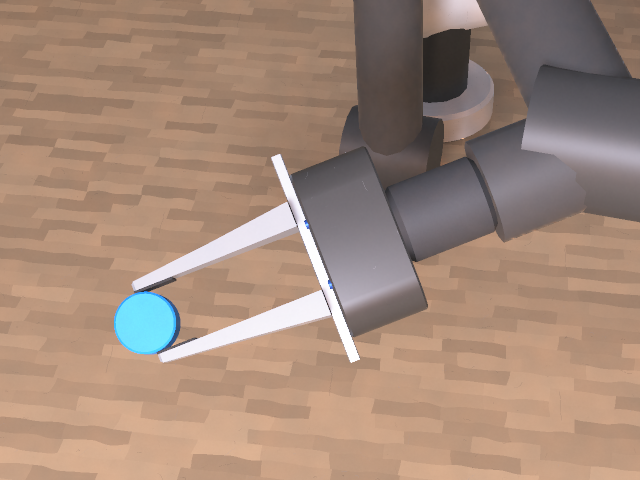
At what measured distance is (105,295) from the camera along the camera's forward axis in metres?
1.35

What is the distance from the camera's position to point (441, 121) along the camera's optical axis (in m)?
1.34

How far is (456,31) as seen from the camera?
1.49 metres

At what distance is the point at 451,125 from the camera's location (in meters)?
1.52

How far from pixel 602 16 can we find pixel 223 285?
25.39 inches

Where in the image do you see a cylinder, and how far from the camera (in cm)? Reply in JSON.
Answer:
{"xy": [147, 323], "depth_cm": 77.8}

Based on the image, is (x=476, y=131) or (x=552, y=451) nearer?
(x=552, y=451)

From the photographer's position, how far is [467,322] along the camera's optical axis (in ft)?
4.32

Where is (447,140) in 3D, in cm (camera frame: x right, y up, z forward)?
(13.3, 10.3, 152.9)

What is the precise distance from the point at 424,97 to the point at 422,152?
9.02 inches

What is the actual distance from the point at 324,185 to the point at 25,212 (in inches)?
28.86

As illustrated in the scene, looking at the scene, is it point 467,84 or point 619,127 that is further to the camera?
point 467,84

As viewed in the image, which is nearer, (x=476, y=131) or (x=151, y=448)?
(x=151, y=448)

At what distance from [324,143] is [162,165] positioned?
6.70 inches

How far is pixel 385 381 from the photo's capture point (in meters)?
1.26

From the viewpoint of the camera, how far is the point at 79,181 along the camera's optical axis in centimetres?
148.5

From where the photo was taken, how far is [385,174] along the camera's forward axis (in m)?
1.32

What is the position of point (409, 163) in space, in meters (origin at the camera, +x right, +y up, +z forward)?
(0.080, 0.068, 1.314)
